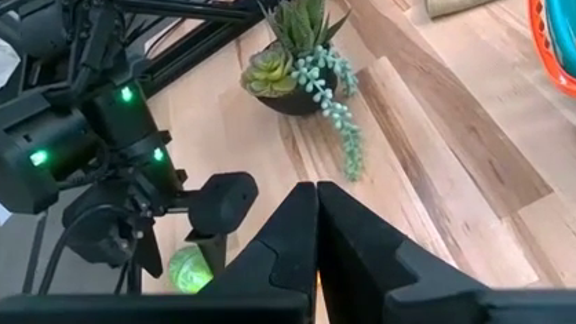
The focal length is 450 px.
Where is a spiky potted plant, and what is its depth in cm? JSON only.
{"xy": [294, 73], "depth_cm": 46.8}
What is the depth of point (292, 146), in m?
0.504
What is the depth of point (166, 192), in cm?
33.1
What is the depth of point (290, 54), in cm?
47.2
